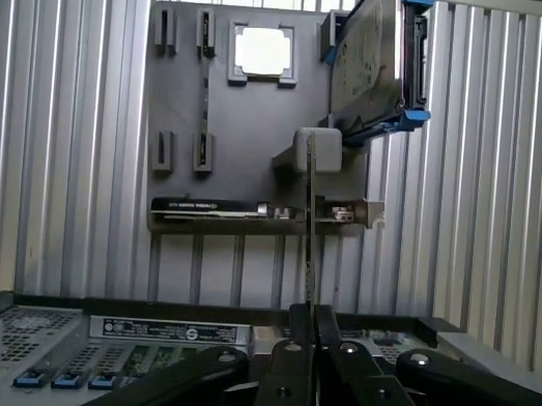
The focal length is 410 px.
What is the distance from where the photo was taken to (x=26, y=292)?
0.371m

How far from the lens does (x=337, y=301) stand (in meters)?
0.401

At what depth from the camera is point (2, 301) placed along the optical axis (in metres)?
0.346

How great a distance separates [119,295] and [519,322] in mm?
405

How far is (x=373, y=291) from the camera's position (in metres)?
0.404

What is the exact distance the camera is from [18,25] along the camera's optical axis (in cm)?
37.1

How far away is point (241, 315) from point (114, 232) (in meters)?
0.141

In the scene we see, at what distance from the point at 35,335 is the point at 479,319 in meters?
0.406

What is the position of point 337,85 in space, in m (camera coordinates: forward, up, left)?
(0.372, 0.108, -0.061)

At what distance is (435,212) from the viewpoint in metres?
0.411

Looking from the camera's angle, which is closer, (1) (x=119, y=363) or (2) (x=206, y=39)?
(1) (x=119, y=363)

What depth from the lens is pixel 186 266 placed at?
38.6cm

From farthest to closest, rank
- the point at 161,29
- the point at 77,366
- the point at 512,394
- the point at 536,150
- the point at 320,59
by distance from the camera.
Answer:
the point at 536,150 → the point at 320,59 → the point at 161,29 → the point at 77,366 → the point at 512,394

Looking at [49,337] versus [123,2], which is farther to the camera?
[123,2]

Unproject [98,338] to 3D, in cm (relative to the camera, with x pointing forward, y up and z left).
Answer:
(36.2, -12.0, 15.2)

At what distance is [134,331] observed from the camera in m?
0.369

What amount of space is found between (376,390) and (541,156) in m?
0.442
